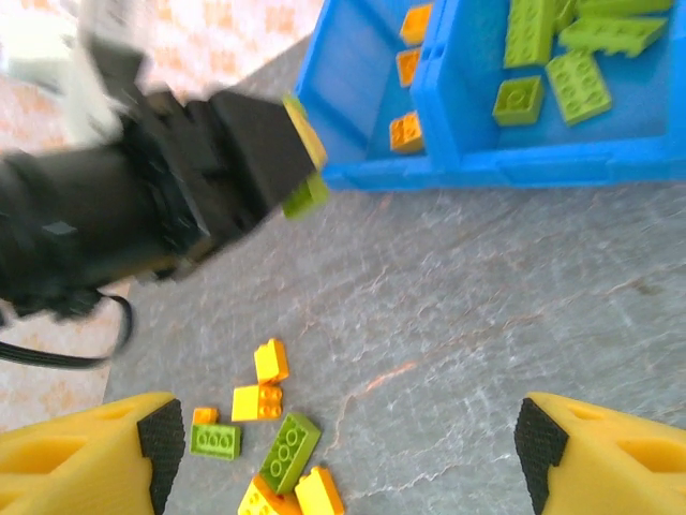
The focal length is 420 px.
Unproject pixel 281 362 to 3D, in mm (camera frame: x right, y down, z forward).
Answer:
(-69, 113, 440)

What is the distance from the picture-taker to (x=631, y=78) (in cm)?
31.6

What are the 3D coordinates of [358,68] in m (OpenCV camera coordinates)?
(0.012, -0.201, 0.453)

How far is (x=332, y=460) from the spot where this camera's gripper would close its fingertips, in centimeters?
31.8

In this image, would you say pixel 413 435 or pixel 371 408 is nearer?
pixel 413 435

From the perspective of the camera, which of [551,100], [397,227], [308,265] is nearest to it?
[551,100]

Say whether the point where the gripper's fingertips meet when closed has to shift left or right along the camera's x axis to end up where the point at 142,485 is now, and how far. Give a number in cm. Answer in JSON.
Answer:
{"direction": "left", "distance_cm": 3.8}

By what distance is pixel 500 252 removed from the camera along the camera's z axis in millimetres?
341

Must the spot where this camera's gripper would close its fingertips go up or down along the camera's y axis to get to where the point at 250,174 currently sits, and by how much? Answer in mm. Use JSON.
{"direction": "up", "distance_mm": 68}

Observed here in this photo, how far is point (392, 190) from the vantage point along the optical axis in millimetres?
434

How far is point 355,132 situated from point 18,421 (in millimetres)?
682

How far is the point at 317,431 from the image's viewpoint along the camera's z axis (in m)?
0.383

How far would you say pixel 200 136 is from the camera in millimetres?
156

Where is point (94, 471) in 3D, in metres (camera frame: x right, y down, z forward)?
(-0.038, 0.033, 0.063)

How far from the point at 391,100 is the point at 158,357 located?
481 millimetres

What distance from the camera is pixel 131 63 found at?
17.7cm

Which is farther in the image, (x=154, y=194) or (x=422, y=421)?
(x=422, y=421)

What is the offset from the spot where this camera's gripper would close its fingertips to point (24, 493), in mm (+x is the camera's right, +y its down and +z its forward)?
(-43, -4, -38)

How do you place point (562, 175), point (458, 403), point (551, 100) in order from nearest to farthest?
point (562, 175)
point (458, 403)
point (551, 100)

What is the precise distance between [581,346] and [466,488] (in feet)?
0.426

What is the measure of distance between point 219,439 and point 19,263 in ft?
1.242

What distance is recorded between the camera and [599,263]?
293 millimetres

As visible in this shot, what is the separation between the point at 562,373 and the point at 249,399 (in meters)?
0.287

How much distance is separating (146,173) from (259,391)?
30.8 centimetres

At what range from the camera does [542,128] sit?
34.8 cm

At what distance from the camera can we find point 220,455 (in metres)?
0.445

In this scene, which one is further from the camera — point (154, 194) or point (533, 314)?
point (533, 314)
